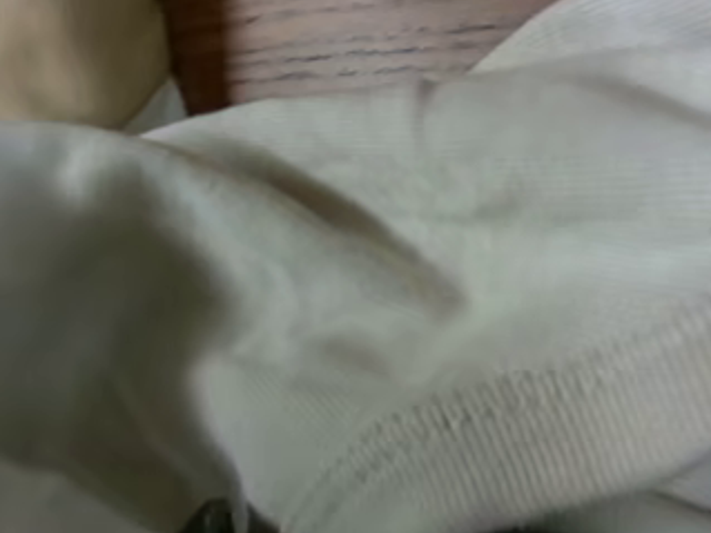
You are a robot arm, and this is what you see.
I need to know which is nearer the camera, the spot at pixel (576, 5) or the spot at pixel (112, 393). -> The spot at pixel (576, 5).
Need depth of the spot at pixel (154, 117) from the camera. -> 0.150 meters.
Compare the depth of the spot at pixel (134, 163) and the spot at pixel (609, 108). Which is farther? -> The spot at pixel (134, 163).
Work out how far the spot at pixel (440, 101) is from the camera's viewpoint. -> 0.101 meters.
